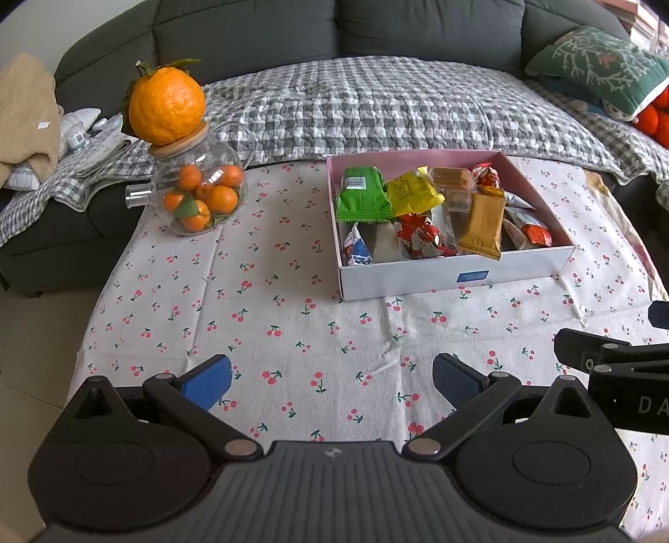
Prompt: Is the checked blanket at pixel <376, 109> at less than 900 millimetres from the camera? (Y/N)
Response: Y.

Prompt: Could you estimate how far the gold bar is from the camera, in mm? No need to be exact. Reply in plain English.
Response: 258 millimetres, roughly.

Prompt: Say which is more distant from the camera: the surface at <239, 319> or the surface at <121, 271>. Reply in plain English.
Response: The surface at <121, 271>, I'd say.

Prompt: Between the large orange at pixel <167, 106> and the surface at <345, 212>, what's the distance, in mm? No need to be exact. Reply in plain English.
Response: It comes to 229 millimetres.

